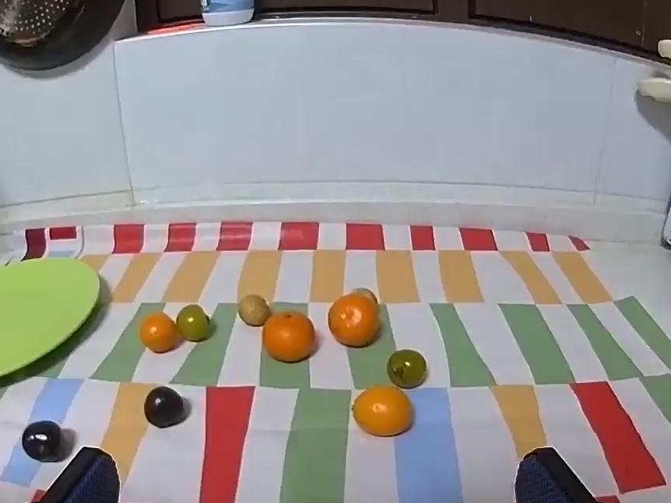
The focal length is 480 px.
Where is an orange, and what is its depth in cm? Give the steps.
Pixel: (291, 331)
Edge pixels: (262, 337), (315, 337)
Span in the image = 315 − 262 = 53 px
Physical span ≈ 4.1 cm
Depth = focal length × physical span ÷ span in the image = 480 × 4.1 ÷ 53 = 37.1 cm
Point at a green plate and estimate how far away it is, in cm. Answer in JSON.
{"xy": [7, 317], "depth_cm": 41.9}
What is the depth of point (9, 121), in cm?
48.7
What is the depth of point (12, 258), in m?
0.546
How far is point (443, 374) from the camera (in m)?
0.356
